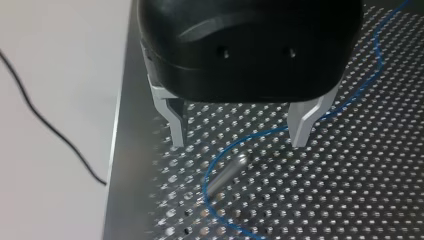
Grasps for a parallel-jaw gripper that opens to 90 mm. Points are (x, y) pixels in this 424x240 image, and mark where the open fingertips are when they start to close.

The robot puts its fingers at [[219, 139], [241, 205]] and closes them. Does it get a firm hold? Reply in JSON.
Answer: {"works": true}

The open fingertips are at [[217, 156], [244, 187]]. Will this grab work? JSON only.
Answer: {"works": true}

